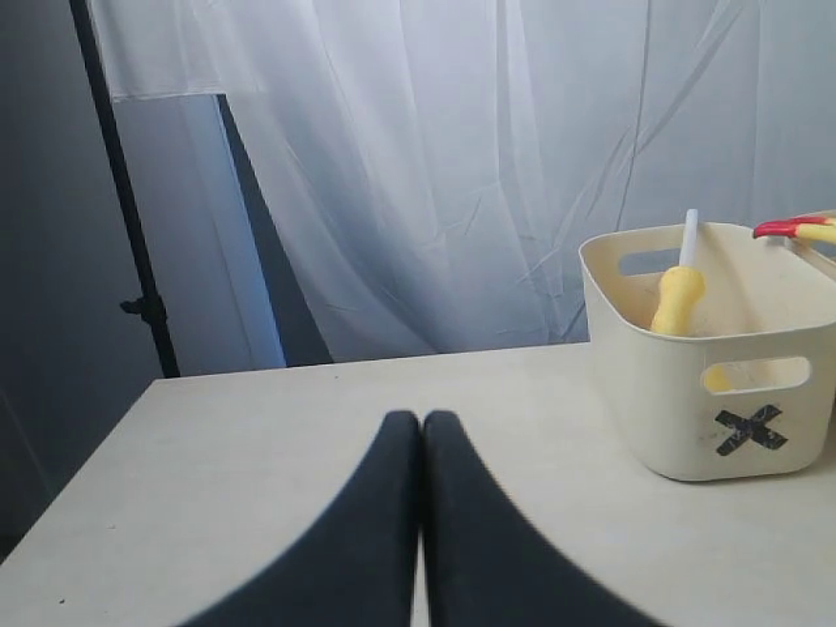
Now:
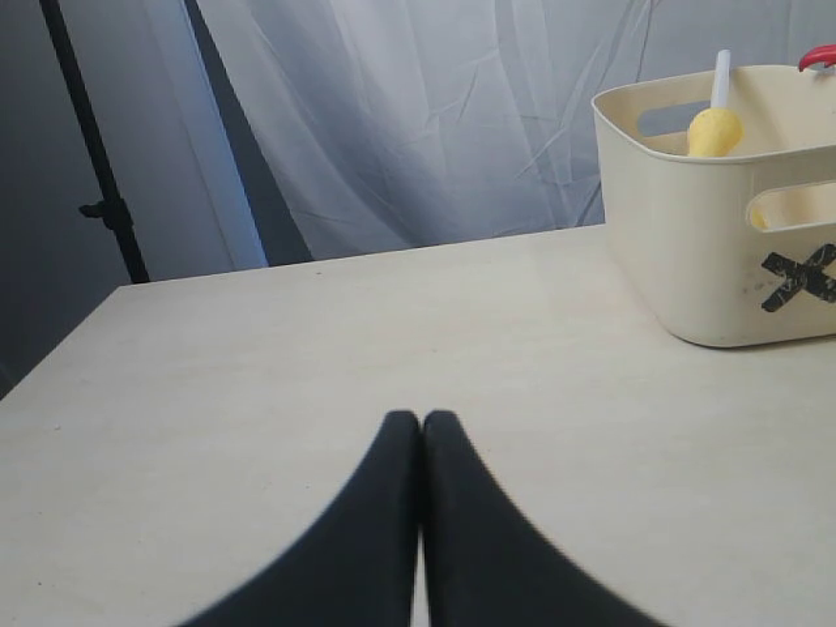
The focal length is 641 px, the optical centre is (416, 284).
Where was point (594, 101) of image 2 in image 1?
[580, 249]
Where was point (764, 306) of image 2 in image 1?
[718, 451]
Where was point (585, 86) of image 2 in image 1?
[576, 215]
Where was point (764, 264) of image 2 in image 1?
[717, 419]
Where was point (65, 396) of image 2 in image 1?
[115, 494]
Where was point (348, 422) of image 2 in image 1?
hidden
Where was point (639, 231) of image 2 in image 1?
[616, 374]
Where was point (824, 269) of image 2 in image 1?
[767, 424]
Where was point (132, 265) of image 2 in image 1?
[164, 358]
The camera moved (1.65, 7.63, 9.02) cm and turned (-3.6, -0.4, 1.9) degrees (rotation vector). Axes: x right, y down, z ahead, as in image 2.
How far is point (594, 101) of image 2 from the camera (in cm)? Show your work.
In image 1: (580, 249)
Lens distortion: small
Without the rotation = (580, 249) rotated by (3.6, 0.4, -1.9) degrees = (584, 203)
Shift in y = 203 - 101 = 102 px
Pixels from centre = 203 - 284 = -81 px
Depth = (focal length · move down - pixels from centre · move ahead) / shift = (641 · 7.63 - (-81) · 9.02) / 102 = (4890.83 - (-730.62)) / 102 = 5621.45 / 102 = 55.1 cm
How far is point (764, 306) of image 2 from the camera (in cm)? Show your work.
In image 1: (718, 451)
Lens distortion: small
Without the rotation = (718, 451) rotated by (3.6, 0.4, -1.9) degrees = (724, 399)
Shift in y = 399 - 306 = 93 px
Pixels from centre = 399 - 284 = 115 px
Depth = (focal length · move down - pixels from centre · move ahead) / shift = (641 · 7.63 - 115 · 9.02) / 93 = (4890.83 - 1037.3) / 93 = 3853.53 / 93 = 41.4 cm
